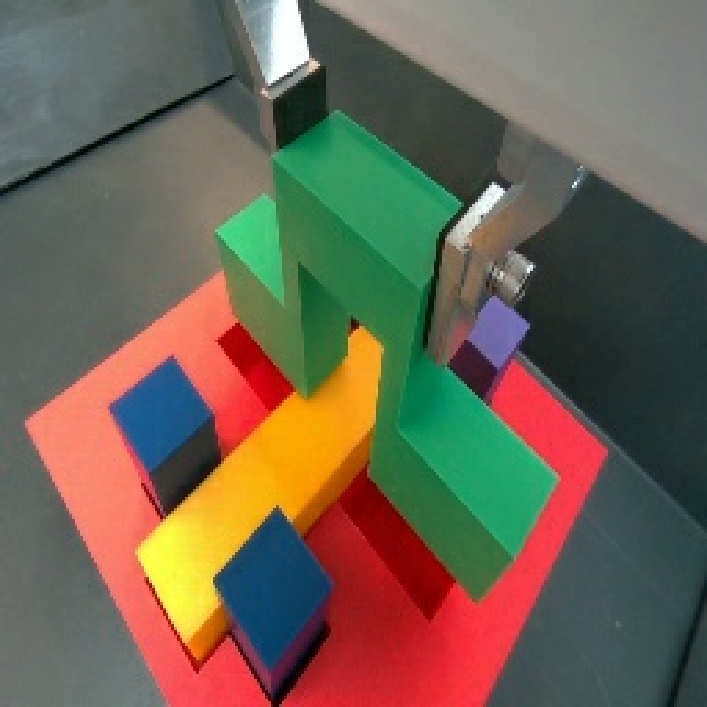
Q1. Quick check: how far is the spot at (352,302) from the spot at (515,285), in cm? Number only.
A1. 5.2

Q2. Quick check: how far is the spot at (321,133) from the spot at (492,89), in cm? Number only.
A2. 8.1

Q3. Quick check: how far is the spot at (42,136) from the spot at (100,202), in cm? Number only.
A3. 7.1

Q4. depth check: the spot at (321,133) vs the spot at (111,117), which is farther
A4. spot at (111,117)

Q5. Estimate the extra distance from the camera to the spot at (515,285) compared with the spot at (492,89). Use cm. Number only.
A5. 3.0

